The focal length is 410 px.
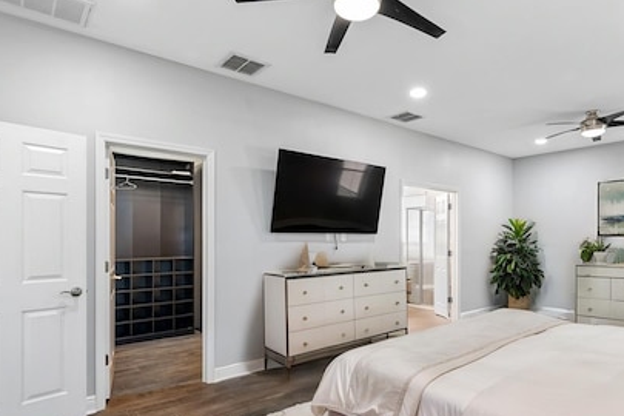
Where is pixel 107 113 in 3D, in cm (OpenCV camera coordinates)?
(-158, -72, 354)

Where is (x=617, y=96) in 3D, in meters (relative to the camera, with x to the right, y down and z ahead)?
(3.20, -1.16, 4.06)

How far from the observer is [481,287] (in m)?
6.51

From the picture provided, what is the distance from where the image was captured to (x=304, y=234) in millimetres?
4557

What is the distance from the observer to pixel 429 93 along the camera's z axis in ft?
14.1

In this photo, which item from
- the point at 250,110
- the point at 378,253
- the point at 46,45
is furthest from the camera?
the point at 378,253

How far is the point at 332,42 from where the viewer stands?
2.69 meters

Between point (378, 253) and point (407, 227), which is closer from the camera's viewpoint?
point (378, 253)

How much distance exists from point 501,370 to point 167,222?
5.00 m

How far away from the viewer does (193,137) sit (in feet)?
12.9

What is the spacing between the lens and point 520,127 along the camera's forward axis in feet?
17.4

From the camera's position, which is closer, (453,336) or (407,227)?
(453,336)

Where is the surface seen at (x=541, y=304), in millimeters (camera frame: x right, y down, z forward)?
(3981, 1664, 6527)

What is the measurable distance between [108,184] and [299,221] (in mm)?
1770

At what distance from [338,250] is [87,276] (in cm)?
251

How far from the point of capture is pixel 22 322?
2.94m

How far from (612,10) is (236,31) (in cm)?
262

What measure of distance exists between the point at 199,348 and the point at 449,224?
4.09 metres

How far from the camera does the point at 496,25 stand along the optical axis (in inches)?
116

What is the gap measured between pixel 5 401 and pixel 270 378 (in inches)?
75.6

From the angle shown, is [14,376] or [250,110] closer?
[14,376]

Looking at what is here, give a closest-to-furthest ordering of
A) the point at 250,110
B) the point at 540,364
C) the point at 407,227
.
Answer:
the point at 540,364
the point at 250,110
the point at 407,227

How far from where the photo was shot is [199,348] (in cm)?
500
